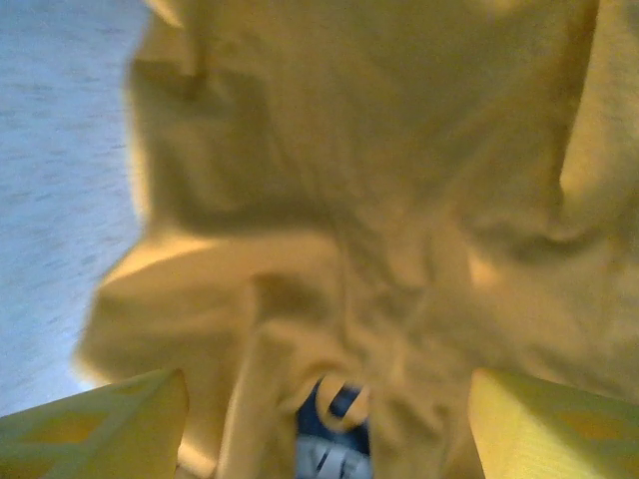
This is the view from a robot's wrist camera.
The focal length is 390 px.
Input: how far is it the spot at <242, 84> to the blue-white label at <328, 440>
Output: approx. 158 millimetres
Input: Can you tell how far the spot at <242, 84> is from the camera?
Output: approx. 155 millimetres
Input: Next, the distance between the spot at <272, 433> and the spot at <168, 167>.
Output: approx. 112 millimetres
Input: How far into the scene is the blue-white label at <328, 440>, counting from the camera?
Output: approx. 176 millimetres
